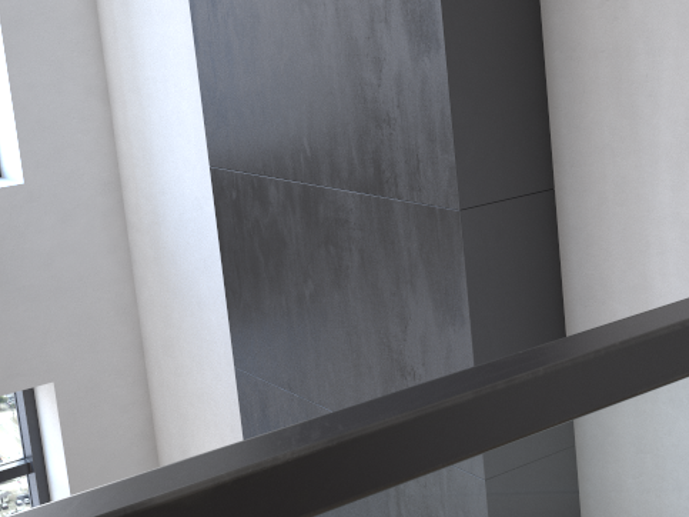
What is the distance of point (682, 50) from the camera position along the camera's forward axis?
113 inches

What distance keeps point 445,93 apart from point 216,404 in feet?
9.45

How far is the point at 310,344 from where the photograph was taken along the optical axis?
4.11m

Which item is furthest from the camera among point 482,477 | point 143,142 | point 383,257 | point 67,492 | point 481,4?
point 67,492

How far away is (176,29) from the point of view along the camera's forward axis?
5.30m

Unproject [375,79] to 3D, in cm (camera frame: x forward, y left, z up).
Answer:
(345, -9, 49)

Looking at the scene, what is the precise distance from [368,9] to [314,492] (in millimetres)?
2671

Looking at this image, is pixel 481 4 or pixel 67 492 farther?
pixel 67 492

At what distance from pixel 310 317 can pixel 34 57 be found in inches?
98.7

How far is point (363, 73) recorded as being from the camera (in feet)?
11.5

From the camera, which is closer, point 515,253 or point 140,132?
point 515,253

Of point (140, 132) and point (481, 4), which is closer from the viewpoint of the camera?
point (481, 4)

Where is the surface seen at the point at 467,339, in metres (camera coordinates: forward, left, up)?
(3.33, -0.32, -0.21)

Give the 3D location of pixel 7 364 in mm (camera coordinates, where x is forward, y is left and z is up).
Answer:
(6057, 1531, -480)

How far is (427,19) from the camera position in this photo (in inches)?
125

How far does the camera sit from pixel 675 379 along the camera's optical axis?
104 cm

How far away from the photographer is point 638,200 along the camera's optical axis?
311 cm

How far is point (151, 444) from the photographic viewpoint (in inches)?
255

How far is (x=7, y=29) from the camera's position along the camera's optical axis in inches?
230

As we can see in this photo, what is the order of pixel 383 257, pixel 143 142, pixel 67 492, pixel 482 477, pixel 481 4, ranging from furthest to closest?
pixel 67 492 > pixel 143 142 > pixel 383 257 > pixel 481 4 > pixel 482 477

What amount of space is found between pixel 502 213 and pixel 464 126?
0.27 meters

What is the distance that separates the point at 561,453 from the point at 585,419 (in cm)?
4

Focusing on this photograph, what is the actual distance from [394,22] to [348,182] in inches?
22.2
